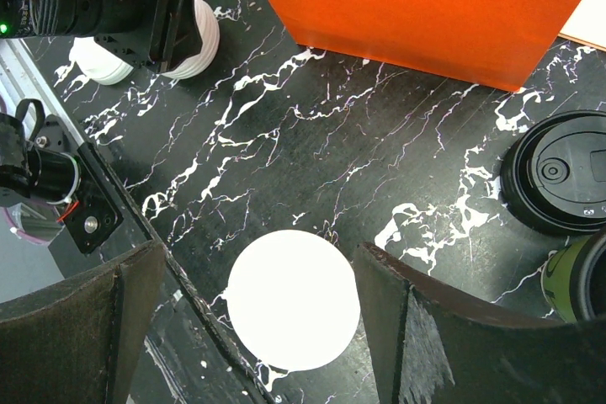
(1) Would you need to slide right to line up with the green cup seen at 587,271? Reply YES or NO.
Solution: YES.
